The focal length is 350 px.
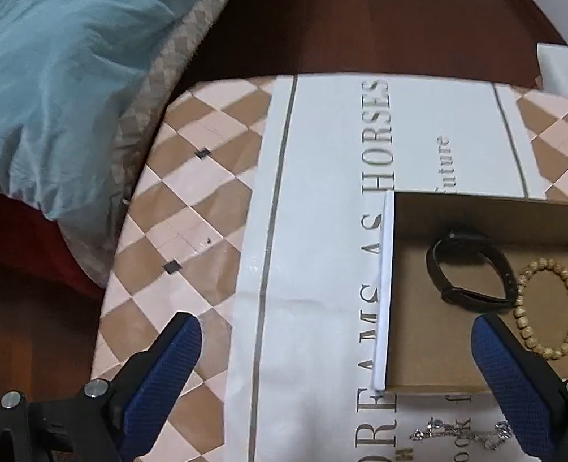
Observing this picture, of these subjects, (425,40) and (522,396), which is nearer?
(522,396)

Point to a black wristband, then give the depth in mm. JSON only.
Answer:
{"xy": [468, 271], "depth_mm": 237}

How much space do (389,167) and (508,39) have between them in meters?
1.19

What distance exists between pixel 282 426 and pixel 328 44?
115.1 cm

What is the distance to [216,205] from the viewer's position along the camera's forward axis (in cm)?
30.7

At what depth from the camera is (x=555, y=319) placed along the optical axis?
203 mm

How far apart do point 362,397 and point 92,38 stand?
433mm

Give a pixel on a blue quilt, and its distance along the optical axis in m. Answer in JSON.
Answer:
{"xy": [66, 47], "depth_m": 0.279}

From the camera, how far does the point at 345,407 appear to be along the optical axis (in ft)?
0.71

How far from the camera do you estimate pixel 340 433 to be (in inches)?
8.28

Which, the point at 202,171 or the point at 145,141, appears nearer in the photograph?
the point at 202,171

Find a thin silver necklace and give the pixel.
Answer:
[462, 435]

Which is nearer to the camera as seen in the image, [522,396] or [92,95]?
[522,396]

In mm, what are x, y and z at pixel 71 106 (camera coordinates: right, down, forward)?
(-220, -120, 287)

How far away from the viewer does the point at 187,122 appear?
361mm

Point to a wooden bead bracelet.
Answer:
(549, 310)

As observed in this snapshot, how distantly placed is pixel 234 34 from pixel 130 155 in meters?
1.01

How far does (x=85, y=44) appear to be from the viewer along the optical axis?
294mm

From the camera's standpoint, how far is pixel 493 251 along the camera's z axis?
0.723 ft

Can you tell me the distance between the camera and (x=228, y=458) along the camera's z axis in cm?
21.5

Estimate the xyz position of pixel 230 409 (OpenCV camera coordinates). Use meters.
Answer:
(-0.043, 0.131, 0.231)
